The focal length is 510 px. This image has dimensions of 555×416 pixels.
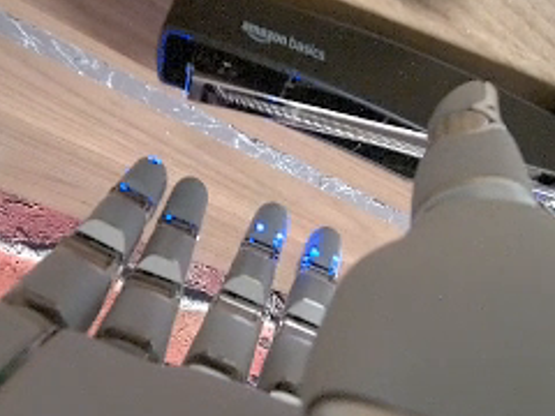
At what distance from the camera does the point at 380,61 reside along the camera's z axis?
159 mm

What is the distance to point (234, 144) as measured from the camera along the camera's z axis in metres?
0.265

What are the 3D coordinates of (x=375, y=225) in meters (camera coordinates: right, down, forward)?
(0.061, 0.011, 0.329)

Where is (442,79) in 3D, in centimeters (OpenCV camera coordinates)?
(5.0, -3.6, 16.2)

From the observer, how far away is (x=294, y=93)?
6.30 inches

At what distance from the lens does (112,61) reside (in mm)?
219

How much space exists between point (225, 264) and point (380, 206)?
244 mm

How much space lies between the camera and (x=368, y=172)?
0.866 feet

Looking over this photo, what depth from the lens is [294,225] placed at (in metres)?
0.361

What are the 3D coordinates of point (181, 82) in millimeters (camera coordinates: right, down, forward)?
(-32, -38, 171)

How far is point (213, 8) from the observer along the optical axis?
151 mm

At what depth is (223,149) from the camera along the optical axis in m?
0.274

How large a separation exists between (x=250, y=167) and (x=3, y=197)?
0.860 ft

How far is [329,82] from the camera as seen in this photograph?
0.154 m

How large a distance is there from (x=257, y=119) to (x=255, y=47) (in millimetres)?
89
